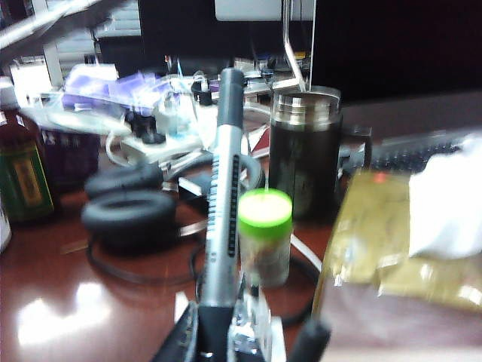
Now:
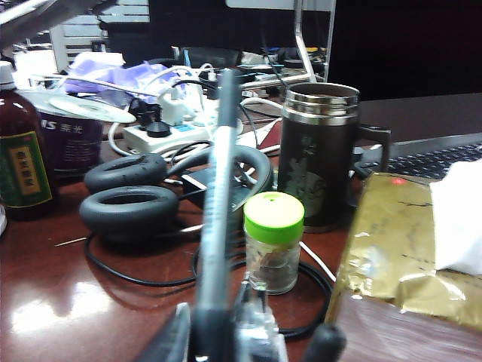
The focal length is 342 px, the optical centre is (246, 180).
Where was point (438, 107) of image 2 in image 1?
[418, 110]
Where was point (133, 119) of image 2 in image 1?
[129, 131]
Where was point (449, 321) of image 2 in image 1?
[420, 300]
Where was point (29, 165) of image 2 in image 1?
[32, 178]
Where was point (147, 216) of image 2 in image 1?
[146, 221]
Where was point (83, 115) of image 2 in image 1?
[81, 130]
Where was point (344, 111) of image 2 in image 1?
[327, 118]
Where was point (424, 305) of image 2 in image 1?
[398, 287]
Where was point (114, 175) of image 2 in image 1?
[113, 184]
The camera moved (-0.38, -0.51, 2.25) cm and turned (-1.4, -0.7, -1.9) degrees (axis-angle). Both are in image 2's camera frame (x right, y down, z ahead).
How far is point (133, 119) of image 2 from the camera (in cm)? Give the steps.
Match in image 1: (129, 131)
Lens distortion: small
With the camera's turn undone = (129, 131) rotated by (1.4, 0.7, 1.9) degrees = (135, 119)
Disparity in x = 135 − 133 = 2 px, too small to triangulate
Estimated depth ≈ 52.7 cm
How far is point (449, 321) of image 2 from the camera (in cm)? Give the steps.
Match in image 1: (420, 300)
Lens distortion: small
With the camera's turn undone = (420, 300) rotated by (1.4, 0.7, 1.9) degrees = (420, 297)
Disparity in x = 420 − 449 = -29 px
Pixels from centre = 420 − 246 = 174 px
Depth = (focal length × move right − pixels from centre × move ahead) ÷ disparity = (342 × (-0.38) − 174 × 2.25) ÷ (-29) = (-129.96 − 391.5) ÷ (-29) = -521.46 ÷ (-29) = 18.0 cm
